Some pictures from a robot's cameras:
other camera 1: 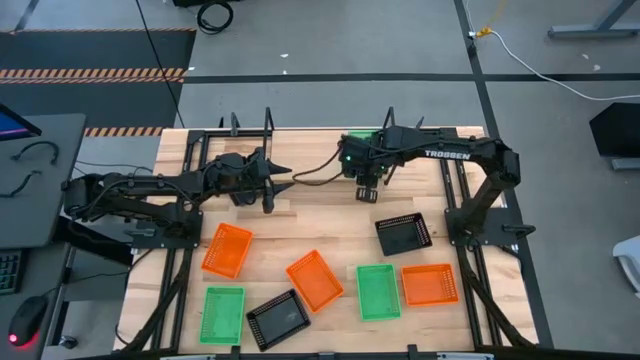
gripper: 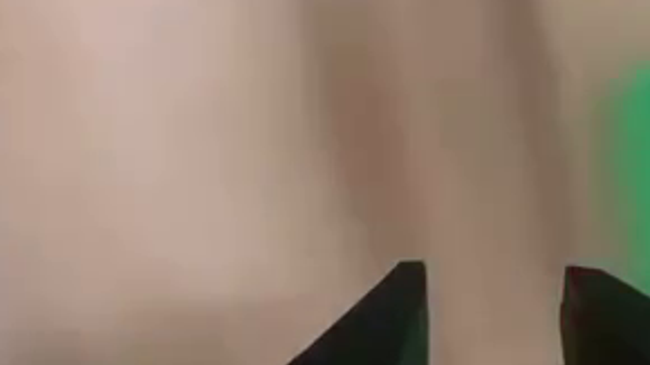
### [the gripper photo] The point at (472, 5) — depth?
Approximately 0.269 metres

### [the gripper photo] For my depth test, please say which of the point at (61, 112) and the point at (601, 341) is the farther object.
The point at (61, 112)

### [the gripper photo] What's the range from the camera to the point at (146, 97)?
Approximately 0.278 metres

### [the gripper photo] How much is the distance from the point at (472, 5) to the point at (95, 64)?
Approximately 0.139 metres

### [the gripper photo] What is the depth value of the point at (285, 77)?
Approximately 0.276 metres

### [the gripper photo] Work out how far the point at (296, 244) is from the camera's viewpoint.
Approximately 0.287 metres

